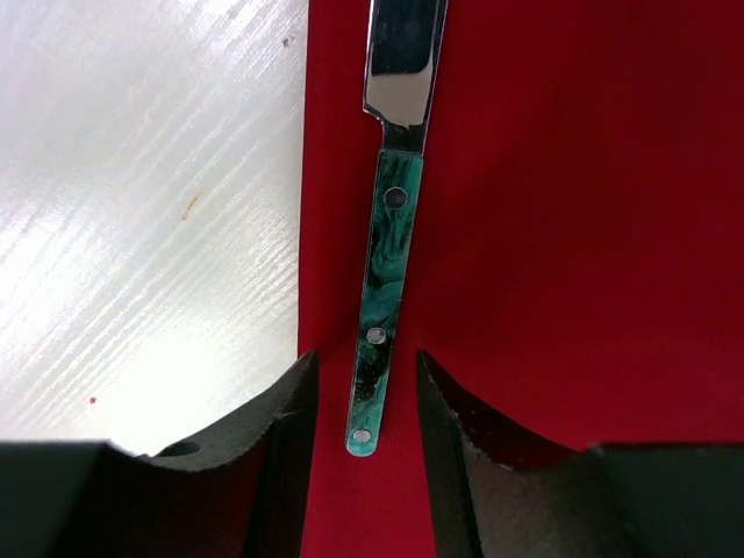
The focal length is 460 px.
Q1. Along the approach axis only, how far from the fingertips to the knife at column 384, row 267 (cm)?
A1. 1.2 cm.

Q2. In this image, is the napkin at column 580, row 233 less than 18 cm from the tips of the fingers? Answer yes or no.
A2. Yes

Q3. Left/right offset of the knife at column 384, row 267 with respect to the end effector (cm)?
A3. Something like 0.6 cm to the right.

